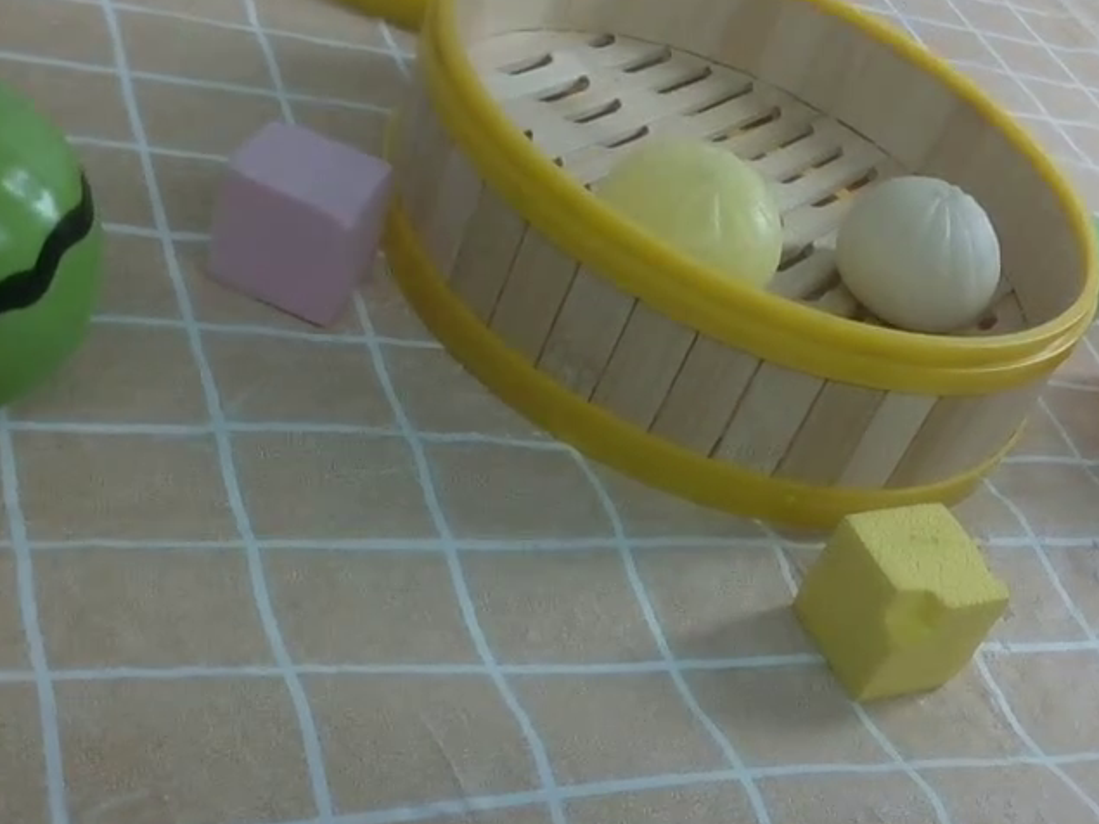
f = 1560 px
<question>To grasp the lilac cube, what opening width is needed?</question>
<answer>4.2 centimeters</answer>
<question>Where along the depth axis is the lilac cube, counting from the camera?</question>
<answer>40.2 centimeters</answer>
